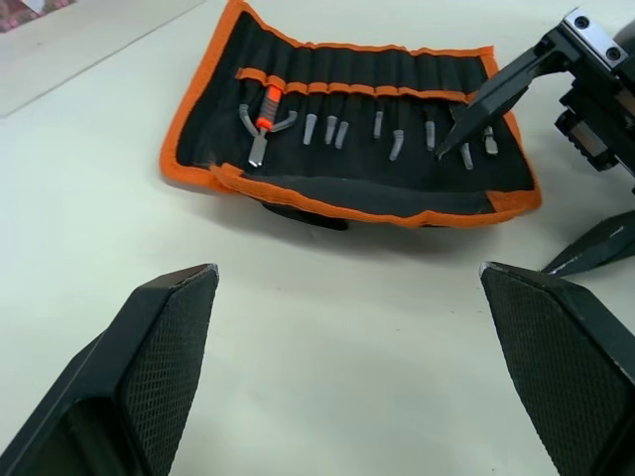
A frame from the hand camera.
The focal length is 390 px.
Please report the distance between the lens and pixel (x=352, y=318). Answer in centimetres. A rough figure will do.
16 centimetres

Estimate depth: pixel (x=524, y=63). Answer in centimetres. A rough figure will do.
17 centimetres

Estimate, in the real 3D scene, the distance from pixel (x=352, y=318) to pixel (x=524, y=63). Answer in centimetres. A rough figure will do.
14 centimetres

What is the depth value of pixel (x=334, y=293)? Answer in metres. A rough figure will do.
0.17 metres

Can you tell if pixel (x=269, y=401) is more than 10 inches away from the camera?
No

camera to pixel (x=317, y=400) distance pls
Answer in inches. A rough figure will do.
5 inches

